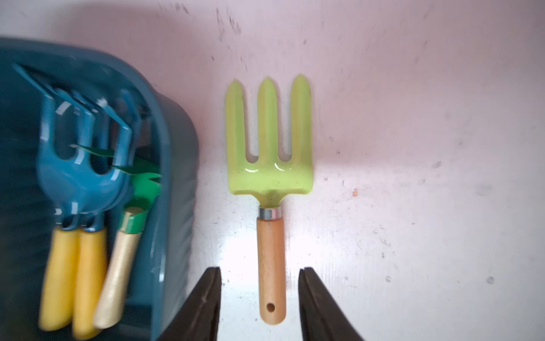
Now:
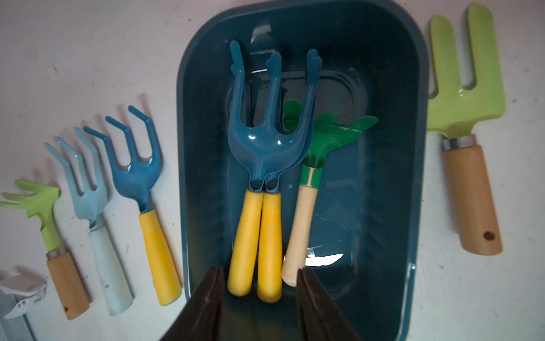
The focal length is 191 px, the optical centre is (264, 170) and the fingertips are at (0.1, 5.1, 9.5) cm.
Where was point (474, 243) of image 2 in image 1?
[262, 311]
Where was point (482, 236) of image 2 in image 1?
[266, 306]
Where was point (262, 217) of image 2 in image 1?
[78, 255]
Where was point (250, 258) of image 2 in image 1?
[62, 295]
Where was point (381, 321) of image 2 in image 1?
out of view
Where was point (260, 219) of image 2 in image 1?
[76, 257]
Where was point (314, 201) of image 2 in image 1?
[135, 246]
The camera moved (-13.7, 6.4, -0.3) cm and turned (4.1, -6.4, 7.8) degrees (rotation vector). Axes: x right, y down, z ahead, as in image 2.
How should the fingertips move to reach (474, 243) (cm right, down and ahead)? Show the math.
Match in image 1: (262, 311)
Lens distortion: small
Without the rotation = (262, 311) rotated by (-4.1, 6.4, -7.8) degrees = (305, 332)
Shift in x = 305 - 474 = -169 px
Pixels from centre = 305 - 264 = 41 px
Depth = (focal length × move right - pixels from centre × move ahead) / shift = (191 × (-13.7) - 41 × (-0.3)) / (-169) = (-2616.7 - (-12.3)) / (-169) = -2604.4 / (-169) = 15.4 cm
Right of the camera ≈ 17.0 cm
Down from the camera ≈ 5.5 cm
Offset = (right, down, depth) - fingertips = (17.0, 5.5, 15.4) - (0.1, 5.1, 9.5) = (16.9, 0.4, 5.9) cm
Would closing now pinch that exact spot? no
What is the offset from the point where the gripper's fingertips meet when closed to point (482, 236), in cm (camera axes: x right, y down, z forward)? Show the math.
Match in image 1: (266, 306)
Lens distortion: small
Without the rotation = (266, 306) rotated by (-4.1, 6.4, -7.8) degrees = (309, 327)
Shift in x = 309 - 482 = -173 px
Pixels from centre = 309 - 264 = 45 px
Depth = (focal length × move right - pixels from centre × move ahead) / shift = (191 × (-13.7) - 45 × (-0.3)) / (-173) = (-2616.7 - (-13.5)) / (-173) = -2603.2 / (-173) = 15.0 cm
Right of the camera ≈ 17.2 cm
Down from the camera ≈ 4.9 cm
Offset = (right, down, depth) - fingertips = (17.2, 4.9, 15.0) - (0.1, 5.1, 9.5) = (17.1, -0.2, 5.5) cm
Would closing now pinch that exact spot? no
